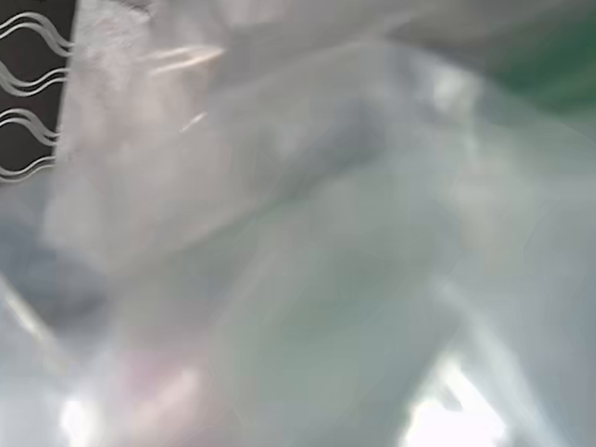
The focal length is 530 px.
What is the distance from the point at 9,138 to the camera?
0.446 m

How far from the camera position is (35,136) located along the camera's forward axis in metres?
0.462

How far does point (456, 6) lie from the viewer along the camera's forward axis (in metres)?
0.159

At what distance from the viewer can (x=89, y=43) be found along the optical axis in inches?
14.16

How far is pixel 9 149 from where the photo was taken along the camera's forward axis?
1.476 ft

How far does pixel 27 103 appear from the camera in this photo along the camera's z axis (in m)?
0.448
